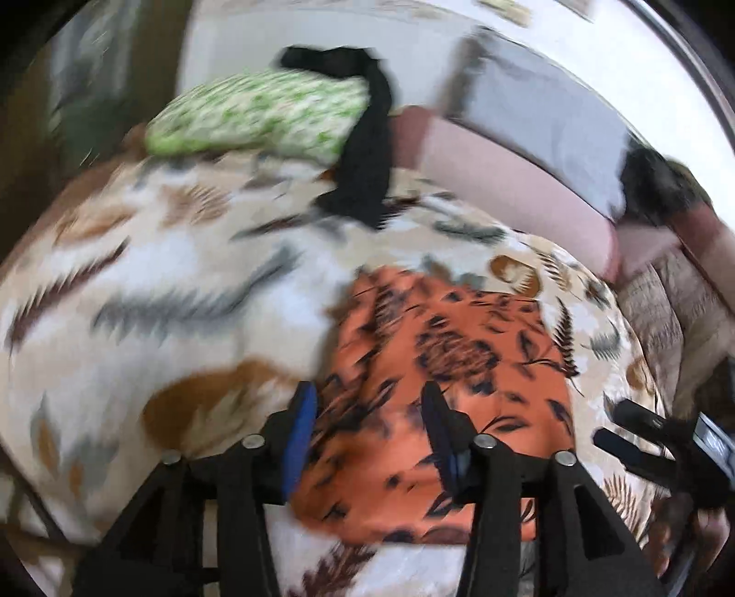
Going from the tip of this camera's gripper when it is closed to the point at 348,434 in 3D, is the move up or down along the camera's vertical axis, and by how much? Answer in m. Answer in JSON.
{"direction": "down", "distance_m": 0.040}

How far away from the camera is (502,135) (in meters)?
0.57

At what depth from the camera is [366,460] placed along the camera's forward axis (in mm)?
150

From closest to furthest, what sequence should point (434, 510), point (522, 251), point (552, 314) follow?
1. point (434, 510)
2. point (552, 314)
3. point (522, 251)

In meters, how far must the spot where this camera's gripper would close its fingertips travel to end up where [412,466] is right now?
0.07

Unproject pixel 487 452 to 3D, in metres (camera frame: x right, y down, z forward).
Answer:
(0.035, 0.040, 0.069)

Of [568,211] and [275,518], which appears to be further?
[568,211]

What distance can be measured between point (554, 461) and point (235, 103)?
1.924ft

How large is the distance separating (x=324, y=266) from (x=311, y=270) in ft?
0.08

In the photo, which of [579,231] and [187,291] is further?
[579,231]

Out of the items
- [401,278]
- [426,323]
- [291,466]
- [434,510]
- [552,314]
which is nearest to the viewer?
[291,466]

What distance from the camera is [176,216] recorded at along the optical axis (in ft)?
1.02

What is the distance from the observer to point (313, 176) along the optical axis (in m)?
0.46

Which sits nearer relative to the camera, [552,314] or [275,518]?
[275,518]

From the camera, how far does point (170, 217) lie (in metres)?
0.31

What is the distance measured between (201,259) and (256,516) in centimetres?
29.3

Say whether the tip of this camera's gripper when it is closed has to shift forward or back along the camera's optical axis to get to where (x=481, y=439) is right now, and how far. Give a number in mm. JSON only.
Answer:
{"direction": "back", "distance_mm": 56}

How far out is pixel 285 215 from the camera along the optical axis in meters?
0.38

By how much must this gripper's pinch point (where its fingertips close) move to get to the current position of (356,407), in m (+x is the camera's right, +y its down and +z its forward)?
(-0.006, 0.026, 0.045)

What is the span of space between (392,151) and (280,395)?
1.661ft

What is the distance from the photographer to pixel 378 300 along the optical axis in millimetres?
255

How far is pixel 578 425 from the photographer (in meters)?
0.28

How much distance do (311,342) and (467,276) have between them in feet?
0.93

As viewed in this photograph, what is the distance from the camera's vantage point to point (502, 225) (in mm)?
572

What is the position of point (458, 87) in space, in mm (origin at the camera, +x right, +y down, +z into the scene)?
(276, -682, 608)

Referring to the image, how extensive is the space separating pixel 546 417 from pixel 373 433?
0.463ft

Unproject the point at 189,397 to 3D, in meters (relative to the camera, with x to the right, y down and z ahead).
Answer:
(-0.130, 0.062, 0.171)
